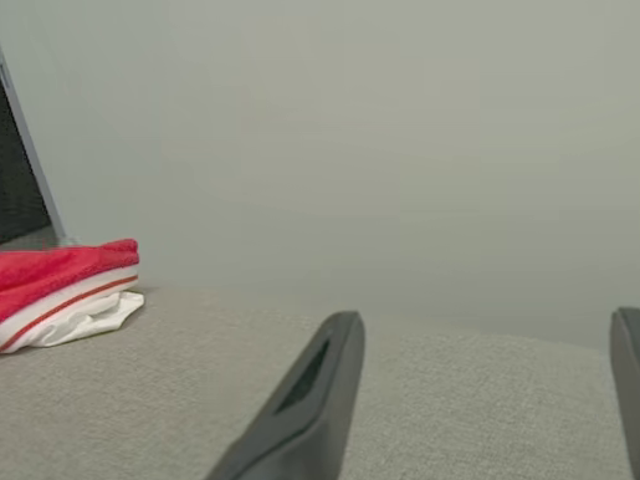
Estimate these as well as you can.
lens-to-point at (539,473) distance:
24.9 centimetres
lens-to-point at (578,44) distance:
51.3 centimetres
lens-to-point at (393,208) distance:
70.5 centimetres
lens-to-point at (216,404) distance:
34.2 centimetres
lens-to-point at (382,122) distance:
67.0 centimetres
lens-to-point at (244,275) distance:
89.3 centimetres
